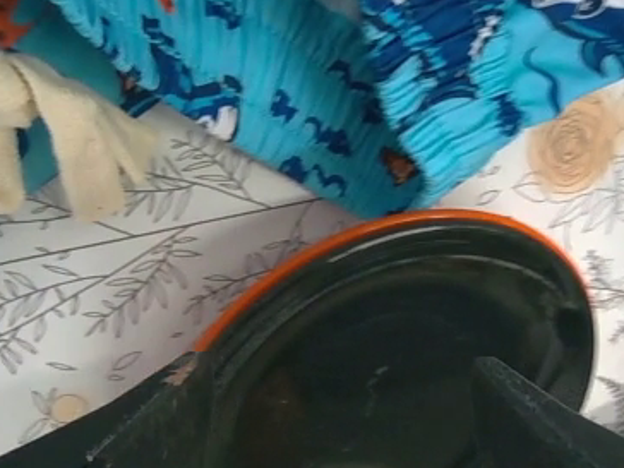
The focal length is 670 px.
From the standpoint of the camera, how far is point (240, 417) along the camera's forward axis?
189mm

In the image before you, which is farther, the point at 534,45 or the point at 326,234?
the point at 326,234

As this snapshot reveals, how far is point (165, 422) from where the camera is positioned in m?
0.112

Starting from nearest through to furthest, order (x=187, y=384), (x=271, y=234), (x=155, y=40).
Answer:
(x=187, y=384) < (x=155, y=40) < (x=271, y=234)

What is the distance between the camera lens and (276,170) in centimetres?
20.1

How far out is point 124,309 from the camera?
19.6 cm

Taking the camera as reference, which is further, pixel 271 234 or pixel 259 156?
pixel 271 234

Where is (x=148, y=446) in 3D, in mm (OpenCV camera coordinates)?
(-25, 33, 103)

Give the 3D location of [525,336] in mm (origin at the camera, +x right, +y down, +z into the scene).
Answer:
(71, 34, 219)

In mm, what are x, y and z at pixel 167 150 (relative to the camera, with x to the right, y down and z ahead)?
(-39, -23, 188)

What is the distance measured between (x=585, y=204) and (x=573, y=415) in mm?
166

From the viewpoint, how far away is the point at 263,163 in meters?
0.200

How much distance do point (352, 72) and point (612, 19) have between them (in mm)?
75

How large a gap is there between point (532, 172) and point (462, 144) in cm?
7.6

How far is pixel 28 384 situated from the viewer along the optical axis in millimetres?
192

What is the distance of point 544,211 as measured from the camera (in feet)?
0.802

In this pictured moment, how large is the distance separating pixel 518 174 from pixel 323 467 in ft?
0.397

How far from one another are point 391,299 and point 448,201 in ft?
0.169

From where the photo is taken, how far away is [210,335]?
0.557 feet

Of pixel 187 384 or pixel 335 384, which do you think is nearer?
pixel 187 384

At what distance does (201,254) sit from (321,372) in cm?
5.0

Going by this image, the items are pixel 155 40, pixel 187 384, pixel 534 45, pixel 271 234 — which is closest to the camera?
pixel 187 384

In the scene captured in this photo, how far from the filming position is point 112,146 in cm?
16.8
